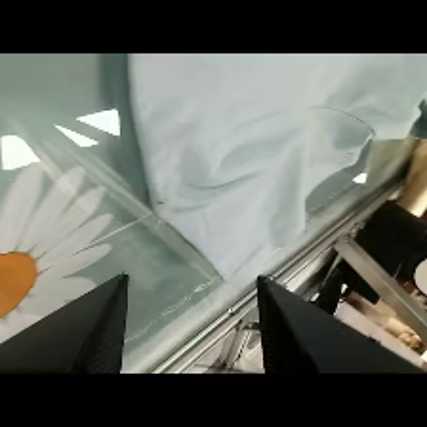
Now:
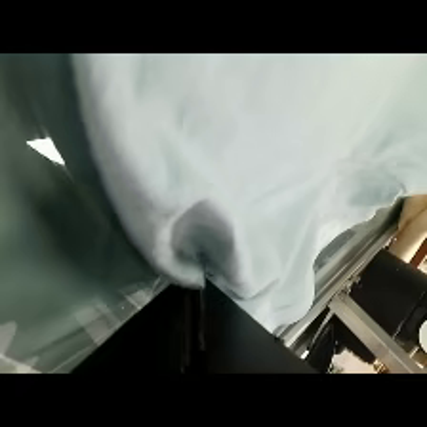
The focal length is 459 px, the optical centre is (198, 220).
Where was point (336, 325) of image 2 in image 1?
[344, 268]
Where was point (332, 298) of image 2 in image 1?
[336, 240]
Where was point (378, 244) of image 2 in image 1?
[384, 196]
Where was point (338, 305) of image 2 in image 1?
[342, 246]
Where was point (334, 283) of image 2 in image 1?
[339, 227]
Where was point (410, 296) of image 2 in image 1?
[410, 240]
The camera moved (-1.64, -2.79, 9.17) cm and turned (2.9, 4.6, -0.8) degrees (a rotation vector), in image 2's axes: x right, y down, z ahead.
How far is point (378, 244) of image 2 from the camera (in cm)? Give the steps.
Match in image 1: (384, 196)
Lens distortion: small
Without the rotation = (384, 196) rotated by (-2.9, -4.6, 0.8) degrees = (342, 222)
Shift in x = 342 - 378 = -36 px
Pixels from centre = 342 - 198 = 144 px
Depth = (focal length * move right - pixels from centre * move ahead) / shift = (459 * (-1.64) - 144 * 9.17) / (-36) = (-752.76 - 1320.48) / (-36) = -2073.24 / (-36) = 57.6 cm
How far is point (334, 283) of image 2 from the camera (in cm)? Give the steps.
Match in image 1: (339, 227)
Lens distortion: small
Without the rotation = (339, 227) rotated by (-2.9, -4.6, 0.8) degrees = (300, 252)
Shift in x = 300 - 334 = -34 px
Pixels from centre = 300 - 198 = 102 px
Depth = (focal length * move right - pixels from centre * move ahead) / shift = (459 * (-1.64) - 102 * 9.17) / (-34) = (-752.76 - 935.34) / (-34) = -1688.1 / (-34) = 49.6 cm
